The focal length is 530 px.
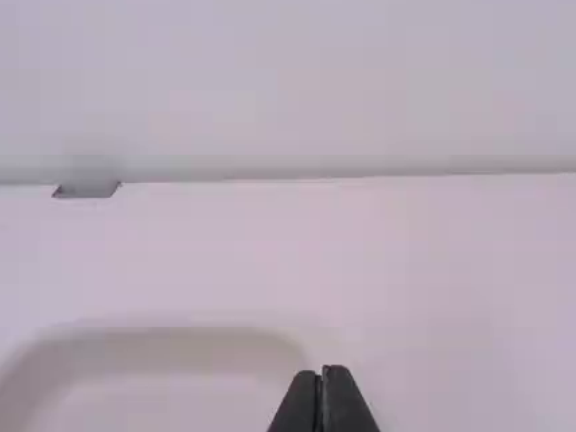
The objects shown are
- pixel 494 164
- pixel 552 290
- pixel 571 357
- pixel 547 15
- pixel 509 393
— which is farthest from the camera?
pixel 494 164

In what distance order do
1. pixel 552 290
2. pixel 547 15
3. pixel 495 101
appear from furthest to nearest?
pixel 495 101
pixel 547 15
pixel 552 290

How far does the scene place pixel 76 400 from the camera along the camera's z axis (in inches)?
13.26

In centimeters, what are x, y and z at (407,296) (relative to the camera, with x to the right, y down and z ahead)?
(9.2, 6.2, 40.4)

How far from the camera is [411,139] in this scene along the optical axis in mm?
572

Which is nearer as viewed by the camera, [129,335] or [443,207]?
[129,335]

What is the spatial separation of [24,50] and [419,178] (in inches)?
16.79

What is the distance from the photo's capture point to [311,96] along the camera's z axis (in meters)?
0.552

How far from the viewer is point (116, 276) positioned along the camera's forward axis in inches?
17.60

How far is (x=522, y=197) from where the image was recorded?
1.709 feet

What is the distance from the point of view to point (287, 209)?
52.4 centimetres

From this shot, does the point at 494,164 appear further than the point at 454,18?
Yes

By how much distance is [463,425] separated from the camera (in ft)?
0.998

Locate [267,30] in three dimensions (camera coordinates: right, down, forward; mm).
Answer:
(-20, -184, 521)

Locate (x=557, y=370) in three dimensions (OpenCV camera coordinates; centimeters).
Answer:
(17.6, 10.1, 33.4)

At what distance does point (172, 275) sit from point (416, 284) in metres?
0.199

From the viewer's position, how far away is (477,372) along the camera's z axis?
1.106 ft

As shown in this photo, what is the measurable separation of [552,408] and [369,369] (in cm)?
11.3

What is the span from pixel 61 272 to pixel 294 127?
26.9cm

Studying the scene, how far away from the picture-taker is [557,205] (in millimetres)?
505

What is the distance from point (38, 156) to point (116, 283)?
0.801 feet

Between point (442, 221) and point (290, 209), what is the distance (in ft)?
0.483

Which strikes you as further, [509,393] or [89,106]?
[89,106]
